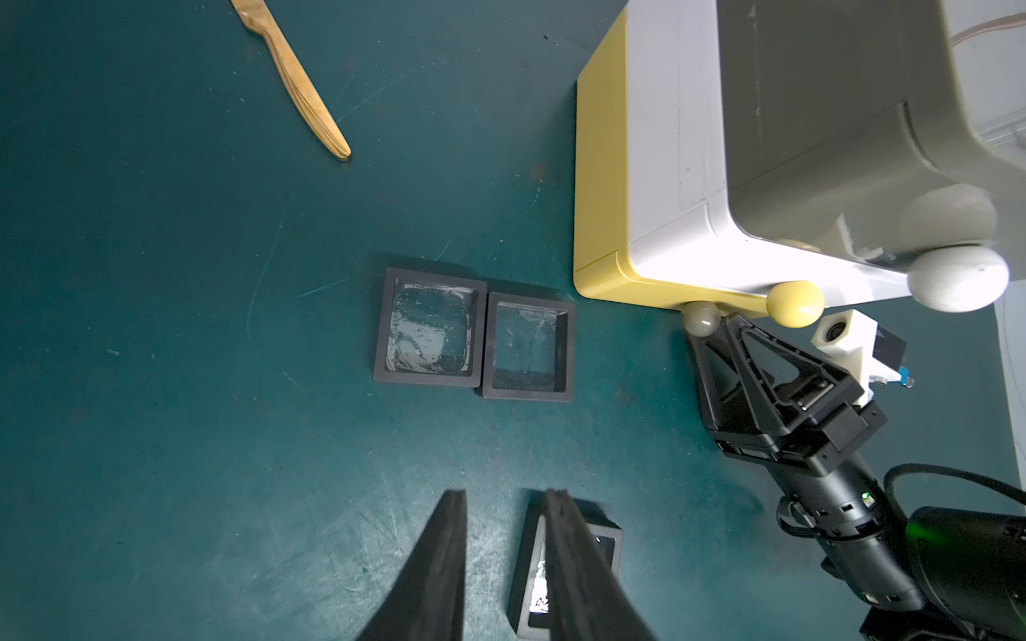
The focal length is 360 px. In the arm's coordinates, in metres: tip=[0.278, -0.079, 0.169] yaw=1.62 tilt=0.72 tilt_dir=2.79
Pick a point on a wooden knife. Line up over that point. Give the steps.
Wooden knife: at (300, 84)
Where the gripper would land: (432, 436)
Error right in the picture ≈ -0.097 m
Error up in the picture ≈ 0.220 m
Picture right, in the arm's axes = (cos(yaw), sin(yaw)) = (cos(1.62), sin(1.62)) = (-0.049, 0.999)
Picture up, in the arm's axes = (-sin(yaw), cos(yaw)) = (-0.999, -0.049)
Move = error right · picture right + error up · picture up = -0.097 · (-0.049, 0.999) + 0.220 · (-0.999, -0.049) = (-0.215, -0.108) m
Target = tip + move = (0.278, -0.079) + (-0.215, -0.108) = (0.063, -0.187) m
Distance to move = √((-0.215)² + (-0.108)²) = 0.241 m
Lined up to begin with (within 0.02 m)? 0.241 ≥ 0.02, so no
